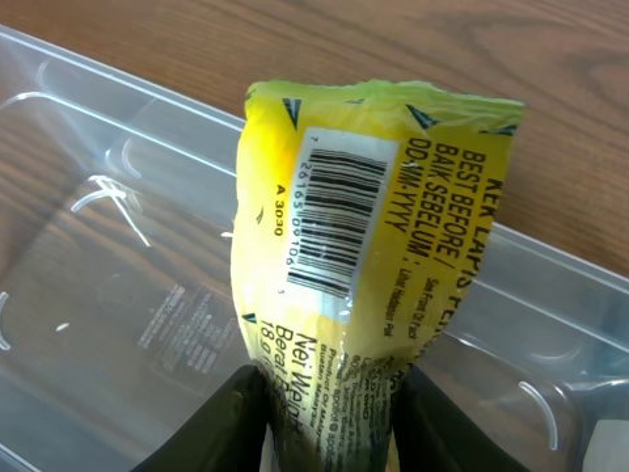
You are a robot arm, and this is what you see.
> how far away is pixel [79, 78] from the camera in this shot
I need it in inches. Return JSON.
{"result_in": 6.6}
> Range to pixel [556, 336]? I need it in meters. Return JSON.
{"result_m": 0.161}
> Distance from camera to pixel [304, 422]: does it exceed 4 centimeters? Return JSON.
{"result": true}
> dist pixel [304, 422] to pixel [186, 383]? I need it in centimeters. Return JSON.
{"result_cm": 14.9}
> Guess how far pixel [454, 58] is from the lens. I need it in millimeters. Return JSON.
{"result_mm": 287}
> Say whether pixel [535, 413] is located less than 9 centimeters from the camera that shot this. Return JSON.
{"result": false}
